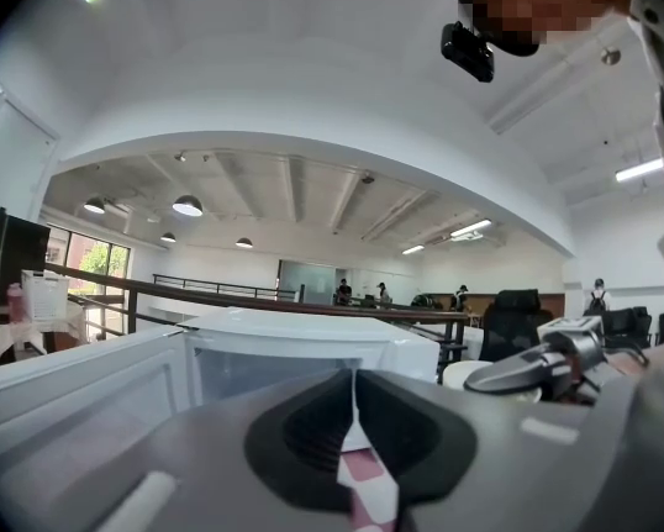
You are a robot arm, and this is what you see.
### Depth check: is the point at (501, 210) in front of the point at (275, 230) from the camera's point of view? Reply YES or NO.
YES

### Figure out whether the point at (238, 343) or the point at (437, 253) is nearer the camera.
The point at (238, 343) is nearer.

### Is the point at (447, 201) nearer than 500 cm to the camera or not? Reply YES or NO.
YES

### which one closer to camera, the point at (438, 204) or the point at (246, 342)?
The point at (246, 342), it seems.

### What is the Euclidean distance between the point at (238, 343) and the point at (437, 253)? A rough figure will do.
My estimate is 518 cm.

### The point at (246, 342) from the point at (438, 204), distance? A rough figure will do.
~399 cm

